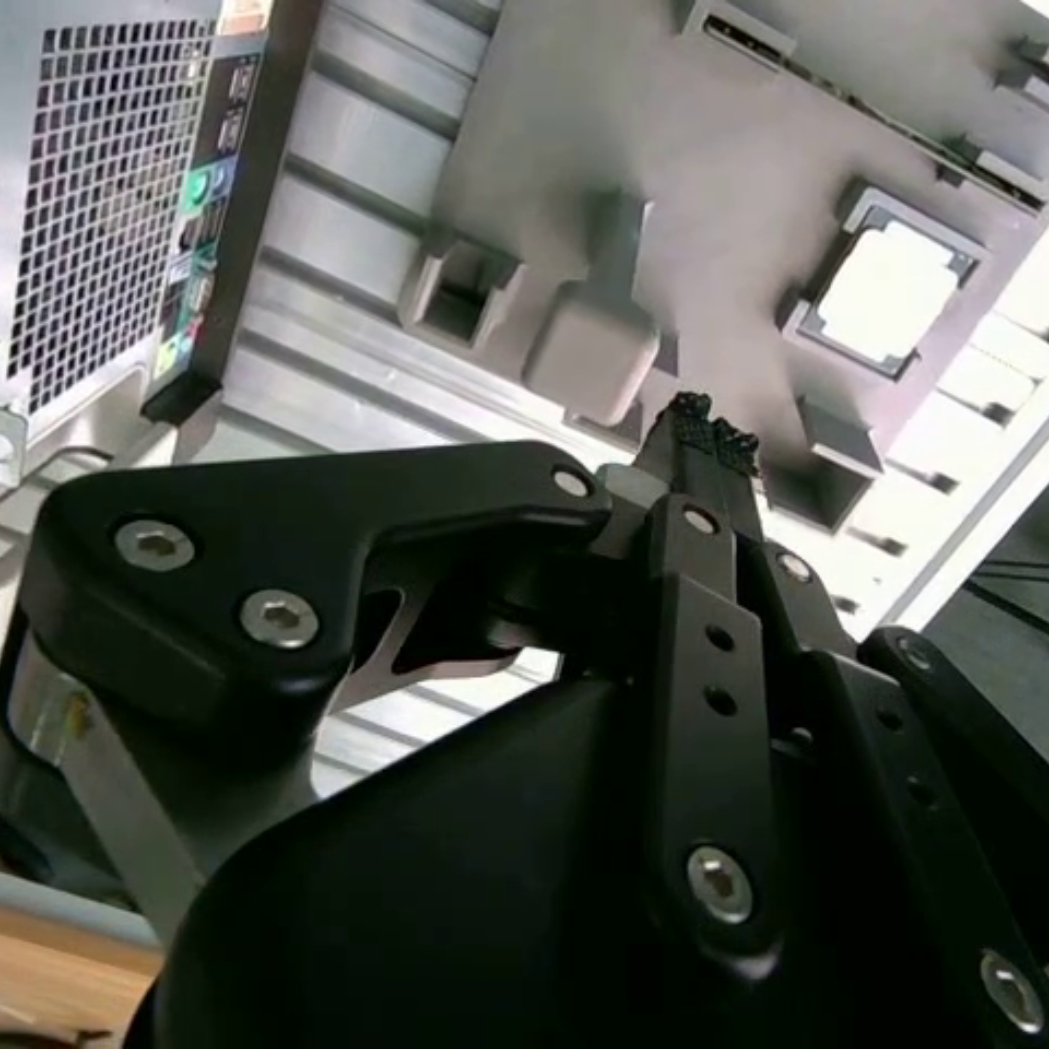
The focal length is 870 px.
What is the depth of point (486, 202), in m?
0.337
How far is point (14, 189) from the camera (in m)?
0.200
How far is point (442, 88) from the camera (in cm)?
32.1
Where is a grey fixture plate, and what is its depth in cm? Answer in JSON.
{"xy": [595, 99], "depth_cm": 31.6}
